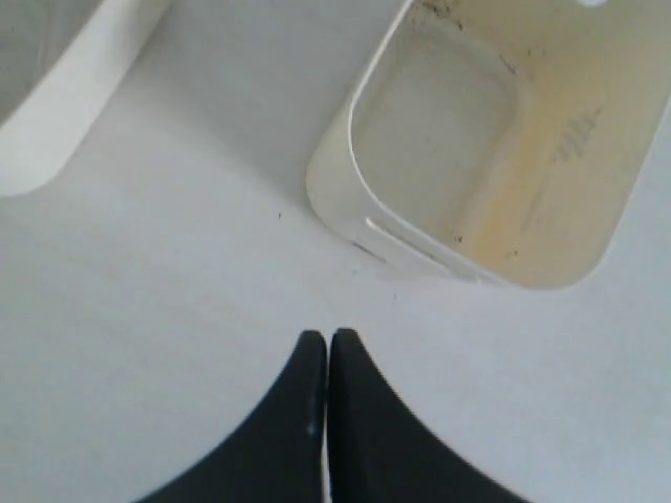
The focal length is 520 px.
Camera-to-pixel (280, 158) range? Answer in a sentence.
Seen from the camera, pixel (280, 158) lies at a depth of 410 mm.
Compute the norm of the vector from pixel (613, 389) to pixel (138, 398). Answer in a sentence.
The distance from pixel (613, 389) to pixel (138, 398) is 403 mm.
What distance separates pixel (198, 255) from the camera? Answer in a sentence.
Pixel (198, 255) lies at roughly 385 mm from the camera.
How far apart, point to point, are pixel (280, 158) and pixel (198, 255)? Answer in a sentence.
In the real scene, pixel (280, 158) and pixel (198, 255) are separated by 98 mm, point to point.
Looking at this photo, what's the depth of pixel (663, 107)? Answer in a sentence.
The scene depth at pixel (663, 107) is 336 mm.
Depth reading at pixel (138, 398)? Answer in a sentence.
From the look of it, pixel (138, 398) is 364 mm from the camera.
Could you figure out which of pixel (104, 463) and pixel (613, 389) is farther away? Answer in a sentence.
Of pixel (104, 463) and pixel (613, 389), the more remote from the camera is pixel (613, 389).
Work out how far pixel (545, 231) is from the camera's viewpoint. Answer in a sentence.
Pixel (545, 231) has a depth from the camera of 369 mm.
